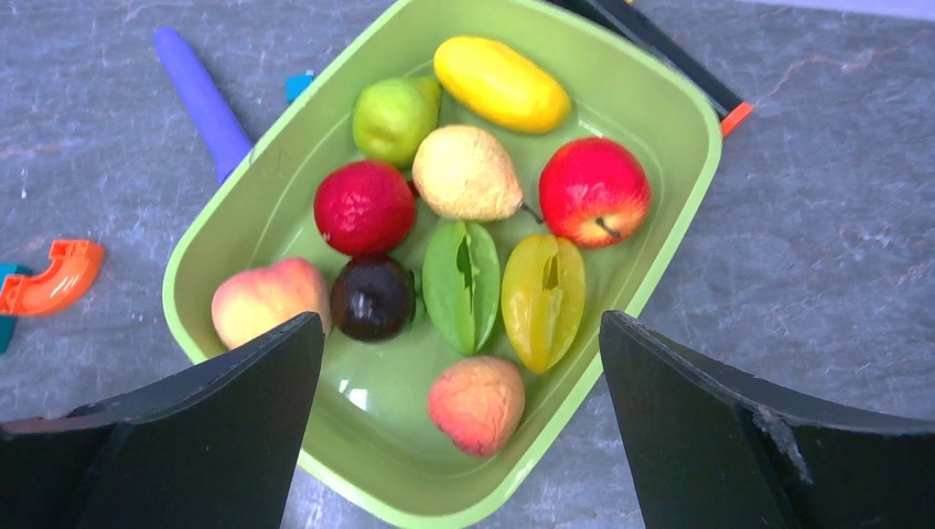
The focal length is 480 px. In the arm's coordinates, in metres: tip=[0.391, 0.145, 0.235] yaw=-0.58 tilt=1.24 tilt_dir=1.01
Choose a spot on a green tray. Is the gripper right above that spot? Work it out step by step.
Green tray: pixel (378, 454)
Going straight down, the gripper lands at: (480, 380)
Offset right in the image ≈ -0.072 m
Offset up in the image ≈ -0.045 m
Image right, in the arm's axes = (cos(yaw), sin(yaw)) = (cos(-0.58), sin(-0.58)) = (0.836, -0.548)
Image up, in the arm's axes = (-sin(yaw), cos(yaw)) = (0.548, 0.836)
Move = offset right × image right + offset up × image up = -0.072 × (0.836, -0.548) + (-0.045) × (0.548, 0.836) = (-0.085, 0.002) m
Target = tip + move = (0.391, 0.145) + (-0.085, 0.002) = (0.306, 0.147) m
Length of the move = √((-0.085)² + 0.002²) = 0.085 m
Lined up (within 0.02 m)? 0.085 ≥ 0.02, so no
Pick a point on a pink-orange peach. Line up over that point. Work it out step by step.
Pink-orange peach: pixel (277, 291)
Going straight down, the gripper lands at: (480, 380)
Offset right in the image ≈ -0.131 m
Offset up in the image ≈ 0.056 m
Image right, in the arm's axes = (cos(yaw), sin(yaw)) = (cos(-0.58), sin(-0.58)) = (0.836, -0.548)
Image up, in the arm's axes = (-sin(yaw), cos(yaw)) = (0.548, 0.836)
Move = offset right × image right + offset up × image up = -0.131 × (0.836, -0.548) + 0.056 × (0.548, 0.836) = (-0.079, 0.119) m
Target = tip + move = (0.391, 0.145) + (-0.079, 0.119) = (0.312, 0.264) m
Length of the move = √((-0.079)² + 0.119²) = 0.143 m
Lined up before the move (within 0.02 m)? 0.143 ≥ 0.02, so no
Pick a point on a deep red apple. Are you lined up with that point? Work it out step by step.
Deep red apple: pixel (595, 193)
Going straight down, the gripper lands at: (480, 380)
Offset right in the image ≈ 0.080 m
Offset up in the image ≈ 0.119 m
Image right, in the arm's axes = (cos(yaw), sin(yaw)) = (cos(-0.58), sin(-0.58)) = (0.836, -0.548)
Image up, in the arm's axes = (-sin(yaw), cos(yaw)) = (0.548, 0.836)
Move = offset right × image right + offset up × image up = 0.080 × (0.836, -0.548) + 0.119 × (0.548, 0.836) = (0.132, 0.056) m
Target = tip + move = (0.391, 0.145) + (0.132, 0.056) = (0.523, 0.201) m
Length of the move = √(0.132² + 0.056²) = 0.143 m
Lined up (within 0.02 m)? 0.143 ≥ 0.02, so no
